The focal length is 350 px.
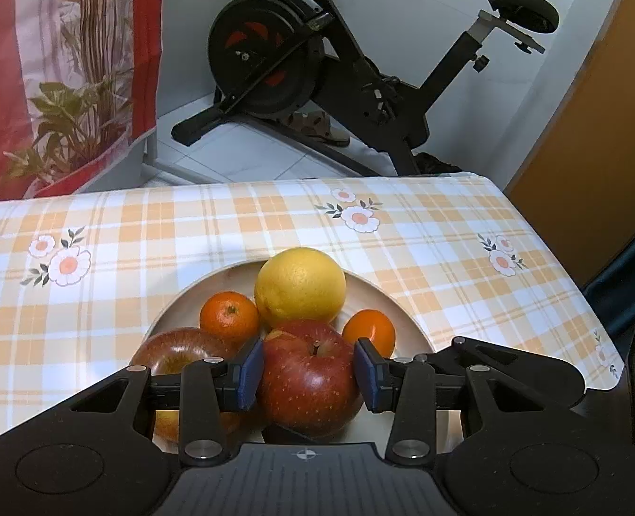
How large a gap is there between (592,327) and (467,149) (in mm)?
1038

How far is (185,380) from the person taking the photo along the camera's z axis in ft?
0.293

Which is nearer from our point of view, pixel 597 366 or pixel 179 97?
pixel 597 366

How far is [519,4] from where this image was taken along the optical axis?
0.560m

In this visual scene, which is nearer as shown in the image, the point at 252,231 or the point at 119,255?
the point at 119,255

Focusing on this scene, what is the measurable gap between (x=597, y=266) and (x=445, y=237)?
0.600m

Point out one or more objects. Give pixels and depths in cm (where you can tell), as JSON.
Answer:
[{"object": "checked tablecloth", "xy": [126, 244], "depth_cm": 25.7}, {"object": "pale plate", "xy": [413, 320]}, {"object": "mandarin", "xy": [229, 317], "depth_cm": 20.4}, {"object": "red apple", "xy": [308, 379], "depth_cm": 14.0}, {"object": "exercise bike", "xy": [338, 70], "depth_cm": 99.9}, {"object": "yellow lemon", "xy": [300, 284], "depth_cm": 20.4}]

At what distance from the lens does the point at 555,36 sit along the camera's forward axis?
2.630 feet

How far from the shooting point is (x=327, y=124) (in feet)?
4.258

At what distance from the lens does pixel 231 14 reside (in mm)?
983

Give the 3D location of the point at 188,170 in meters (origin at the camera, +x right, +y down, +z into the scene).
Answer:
(-0.401, -0.276, 1.031)

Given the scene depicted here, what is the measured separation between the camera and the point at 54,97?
0.462 meters

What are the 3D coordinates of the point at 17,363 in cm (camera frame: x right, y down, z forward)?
(-20.5, 7.2, 16.8)

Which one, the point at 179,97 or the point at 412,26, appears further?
the point at 179,97

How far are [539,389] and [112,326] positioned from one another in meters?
0.262

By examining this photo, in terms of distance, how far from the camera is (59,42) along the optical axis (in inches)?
15.92

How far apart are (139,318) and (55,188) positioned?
0.577 m

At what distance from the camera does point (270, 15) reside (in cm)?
92.7
